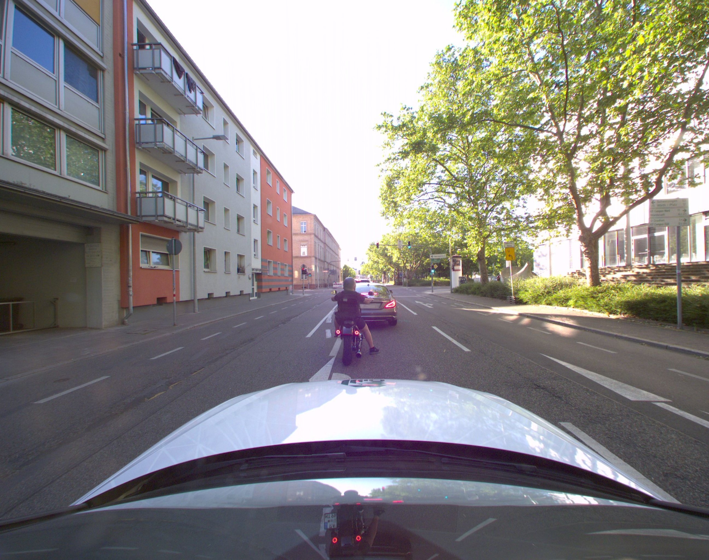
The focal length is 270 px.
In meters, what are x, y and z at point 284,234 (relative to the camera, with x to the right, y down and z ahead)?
(-8.14, -4.72, 28.75)

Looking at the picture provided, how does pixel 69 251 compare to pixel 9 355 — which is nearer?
pixel 9 355

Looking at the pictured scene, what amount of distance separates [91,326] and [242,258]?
10746 millimetres

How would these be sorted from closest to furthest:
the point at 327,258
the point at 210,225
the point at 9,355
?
the point at 9,355
the point at 210,225
the point at 327,258

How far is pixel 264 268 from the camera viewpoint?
75.1 ft

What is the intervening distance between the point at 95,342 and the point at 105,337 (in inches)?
29.0

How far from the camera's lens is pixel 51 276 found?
9.09 metres

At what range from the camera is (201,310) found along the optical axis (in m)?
14.0

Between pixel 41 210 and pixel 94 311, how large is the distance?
3336 millimetres

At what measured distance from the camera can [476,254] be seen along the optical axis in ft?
69.5

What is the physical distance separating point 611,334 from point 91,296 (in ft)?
52.4

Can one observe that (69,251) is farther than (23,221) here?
Yes

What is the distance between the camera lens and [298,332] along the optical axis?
8.00m

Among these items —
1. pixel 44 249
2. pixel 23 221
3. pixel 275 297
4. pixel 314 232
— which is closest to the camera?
pixel 23 221

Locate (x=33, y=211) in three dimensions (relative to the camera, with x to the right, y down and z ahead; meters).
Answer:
(-8.64, -1.76, 7.03)

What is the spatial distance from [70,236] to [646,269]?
27.5m

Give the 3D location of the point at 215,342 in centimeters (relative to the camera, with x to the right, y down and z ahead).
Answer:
(-381, 169, 705)

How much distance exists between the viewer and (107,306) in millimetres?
8990

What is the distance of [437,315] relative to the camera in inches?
439

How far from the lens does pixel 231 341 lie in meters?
7.18

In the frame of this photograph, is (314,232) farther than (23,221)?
Yes

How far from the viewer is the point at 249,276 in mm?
19676

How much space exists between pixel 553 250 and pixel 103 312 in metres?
31.9
